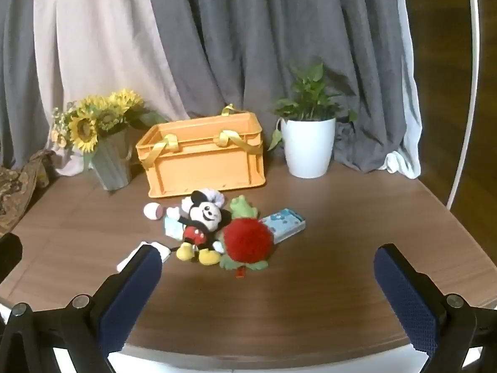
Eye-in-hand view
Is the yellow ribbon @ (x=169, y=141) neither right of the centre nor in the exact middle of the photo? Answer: Yes.
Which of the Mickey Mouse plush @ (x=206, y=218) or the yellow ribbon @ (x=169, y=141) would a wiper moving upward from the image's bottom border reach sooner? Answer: The Mickey Mouse plush.
